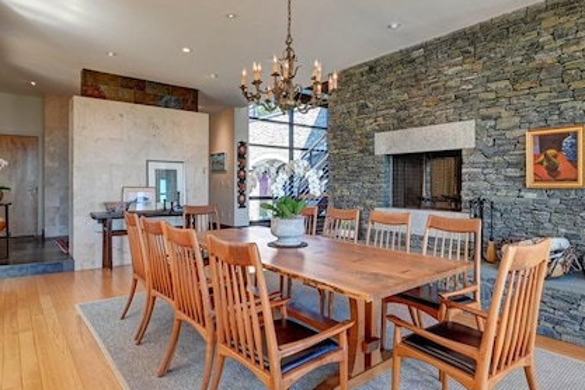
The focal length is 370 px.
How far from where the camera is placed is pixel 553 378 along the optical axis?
2.48 meters

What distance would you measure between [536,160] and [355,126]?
254 cm

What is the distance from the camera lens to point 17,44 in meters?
4.73

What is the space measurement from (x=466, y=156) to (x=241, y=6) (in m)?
3.01

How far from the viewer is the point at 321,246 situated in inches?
111

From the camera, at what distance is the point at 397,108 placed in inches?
200

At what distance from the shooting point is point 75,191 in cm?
538

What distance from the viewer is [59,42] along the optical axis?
4.66 m

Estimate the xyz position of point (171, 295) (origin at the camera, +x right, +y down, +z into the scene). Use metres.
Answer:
(-0.85, 0.70, 2.58)

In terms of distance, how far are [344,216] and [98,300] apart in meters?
2.74

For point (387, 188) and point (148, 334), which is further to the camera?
point (387, 188)

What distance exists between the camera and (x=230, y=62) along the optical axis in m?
5.41

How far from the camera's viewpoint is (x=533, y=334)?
183 cm

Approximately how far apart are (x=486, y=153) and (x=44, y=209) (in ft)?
26.9

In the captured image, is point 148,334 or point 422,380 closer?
point 422,380

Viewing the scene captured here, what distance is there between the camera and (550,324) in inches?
127

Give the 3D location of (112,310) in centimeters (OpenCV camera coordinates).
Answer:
(-176, 113, 358)

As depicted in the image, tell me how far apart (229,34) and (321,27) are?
1.12 m

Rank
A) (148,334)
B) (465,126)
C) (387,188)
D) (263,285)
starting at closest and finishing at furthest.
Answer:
(263,285) → (148,334) → (465,126) → (387,188)

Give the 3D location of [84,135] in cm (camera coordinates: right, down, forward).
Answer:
(-312, -90, 542)

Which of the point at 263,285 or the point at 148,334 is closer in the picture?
the point at 263,285

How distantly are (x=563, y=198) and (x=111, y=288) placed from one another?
4.98 m

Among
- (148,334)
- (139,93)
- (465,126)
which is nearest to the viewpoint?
(148,334)
